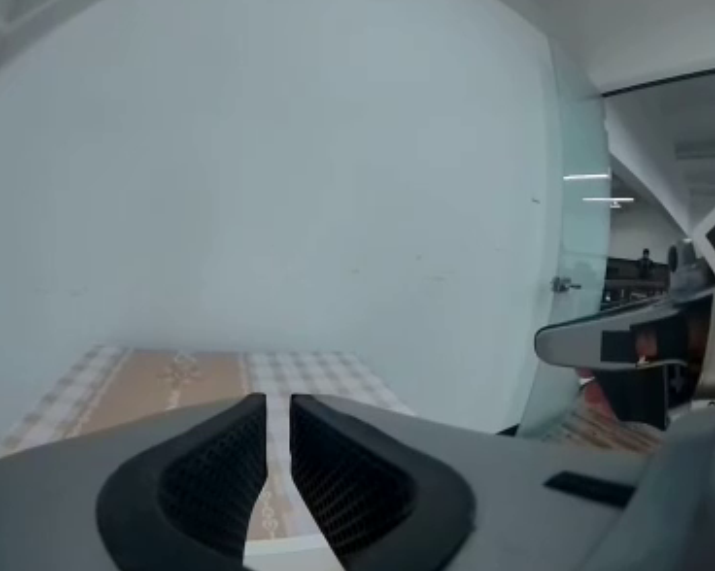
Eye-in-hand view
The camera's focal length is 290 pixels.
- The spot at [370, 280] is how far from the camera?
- It's 104.4 cm away.
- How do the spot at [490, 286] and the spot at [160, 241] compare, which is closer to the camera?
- Looks like the spot at [160, 241].
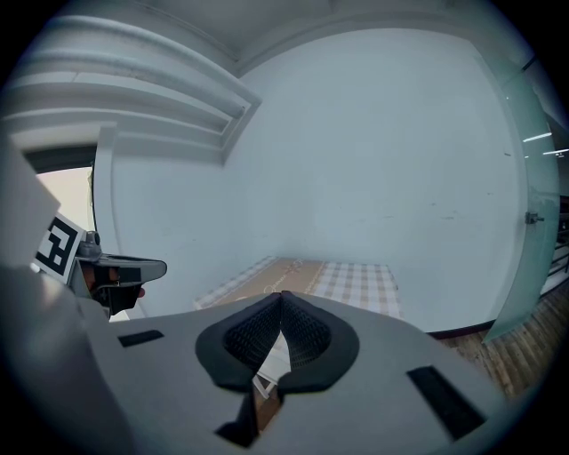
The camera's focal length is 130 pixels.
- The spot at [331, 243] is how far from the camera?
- It's 82.4 cm away.
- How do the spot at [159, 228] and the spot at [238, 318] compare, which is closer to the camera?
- Looks like the spot at [238, 318].
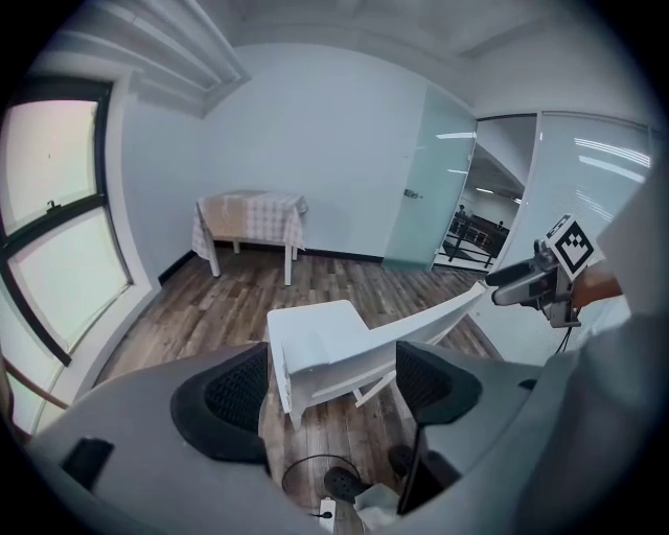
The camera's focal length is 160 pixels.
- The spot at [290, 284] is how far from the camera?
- It's 143.4 cm away.
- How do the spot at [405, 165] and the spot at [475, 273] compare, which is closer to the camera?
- Looks like the spot at [405, 165].
